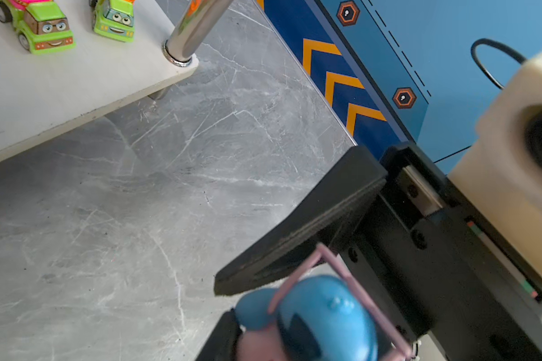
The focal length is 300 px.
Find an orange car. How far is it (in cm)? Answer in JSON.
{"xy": [115, 2], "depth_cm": 24.6}
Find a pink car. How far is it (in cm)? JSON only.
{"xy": [30, 8], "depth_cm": 20.0}
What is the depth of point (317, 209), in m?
0.119
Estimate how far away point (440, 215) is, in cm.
12.1
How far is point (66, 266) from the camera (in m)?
0.237
